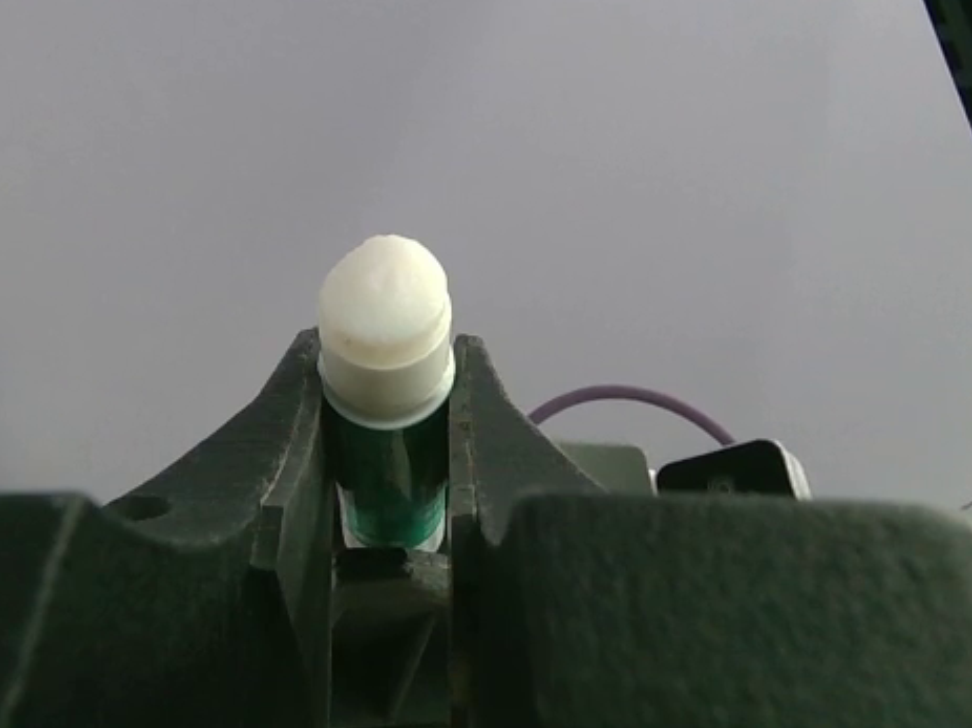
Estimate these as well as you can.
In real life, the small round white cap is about 1 inch long.
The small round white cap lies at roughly 4 inches from the camera.
